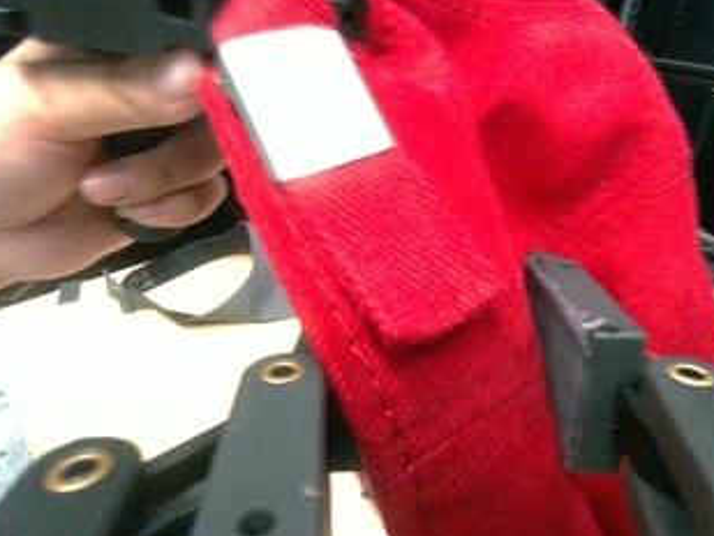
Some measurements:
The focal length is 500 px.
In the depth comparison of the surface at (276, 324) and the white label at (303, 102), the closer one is the white label at (303, 102).
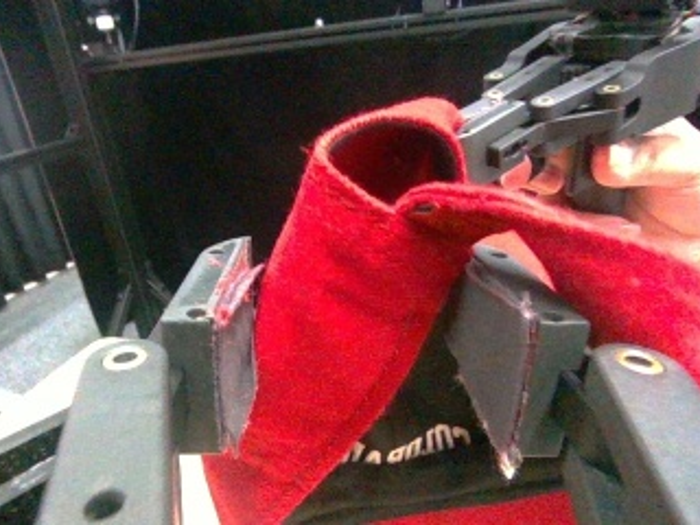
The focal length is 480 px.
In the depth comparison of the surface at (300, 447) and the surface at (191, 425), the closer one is the surface at (191, 425).
